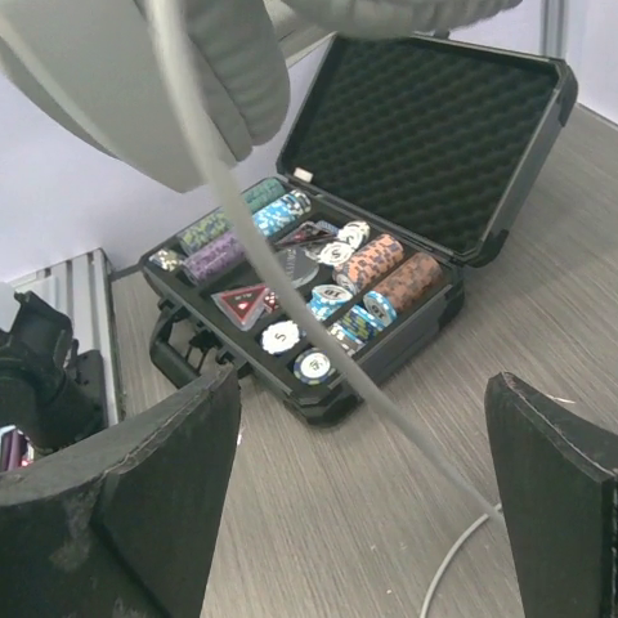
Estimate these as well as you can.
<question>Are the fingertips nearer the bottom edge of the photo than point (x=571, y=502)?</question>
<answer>no</answer>
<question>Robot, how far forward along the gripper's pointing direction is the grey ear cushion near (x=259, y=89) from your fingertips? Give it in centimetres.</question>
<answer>roughly 3.8 centimetres</answer>
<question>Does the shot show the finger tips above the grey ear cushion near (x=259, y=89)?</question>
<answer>no</answer>
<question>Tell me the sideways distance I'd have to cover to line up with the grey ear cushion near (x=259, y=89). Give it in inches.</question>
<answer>left by 0.9 inches</answer>
